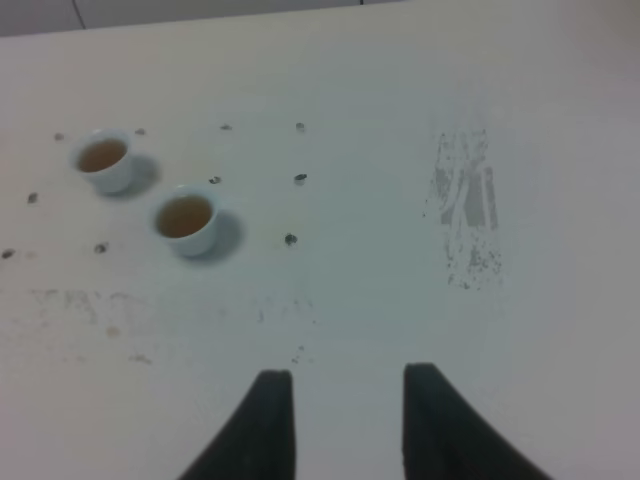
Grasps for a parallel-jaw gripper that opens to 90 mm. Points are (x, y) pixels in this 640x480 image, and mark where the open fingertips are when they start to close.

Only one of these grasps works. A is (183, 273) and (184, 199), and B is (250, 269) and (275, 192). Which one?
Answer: A

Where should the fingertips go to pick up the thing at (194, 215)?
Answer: [[144, 253], [237, 213]]

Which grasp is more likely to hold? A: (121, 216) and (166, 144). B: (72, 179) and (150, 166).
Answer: B

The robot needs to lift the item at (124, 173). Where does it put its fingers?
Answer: [[84, 210], [134, 139]]

